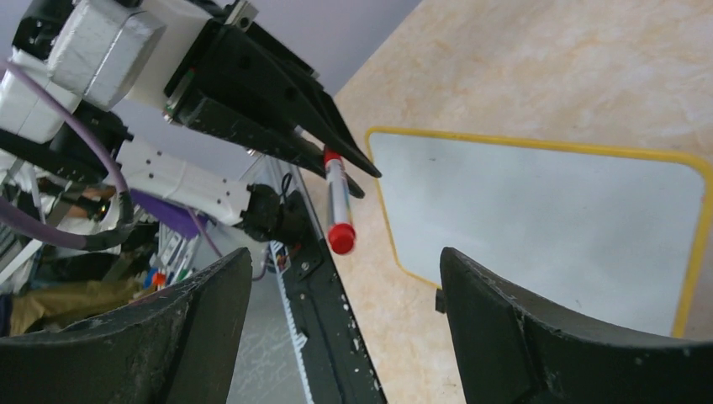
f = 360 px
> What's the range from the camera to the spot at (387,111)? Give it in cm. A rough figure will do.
68 cm
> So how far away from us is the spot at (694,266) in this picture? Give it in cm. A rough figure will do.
23 cm
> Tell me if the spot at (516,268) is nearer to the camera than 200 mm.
no
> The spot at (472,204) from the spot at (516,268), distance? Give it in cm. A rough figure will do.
7 cm
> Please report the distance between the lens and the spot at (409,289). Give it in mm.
514 mm
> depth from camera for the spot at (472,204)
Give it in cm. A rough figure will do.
35 cm
